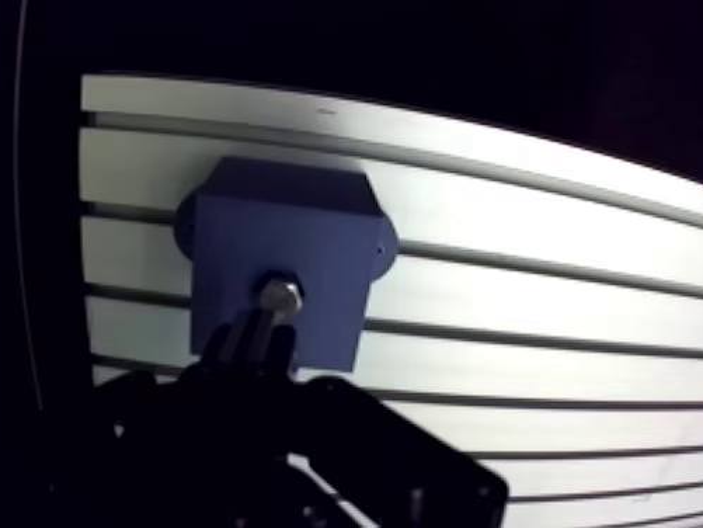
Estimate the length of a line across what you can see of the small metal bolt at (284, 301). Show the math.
Real size ≈ 1.6 cm
Edge pixels: (268, 284), (295, 313)
Apparent size = √((295 - 268)² + (313 - 284)²) = 40 px
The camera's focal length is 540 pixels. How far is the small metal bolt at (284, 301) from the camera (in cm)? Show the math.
Distance from the camera = focal length × real size / apparent size = 540 × 1.6 / 40 = 21.6 cm
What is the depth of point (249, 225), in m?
0.209
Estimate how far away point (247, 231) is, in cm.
21.0
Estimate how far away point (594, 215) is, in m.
0.295
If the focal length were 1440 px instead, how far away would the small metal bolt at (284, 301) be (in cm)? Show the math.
Distance from the camera = focal length × real size / apparent size = 1440 × 1.6 / 40 = 57.6 cm
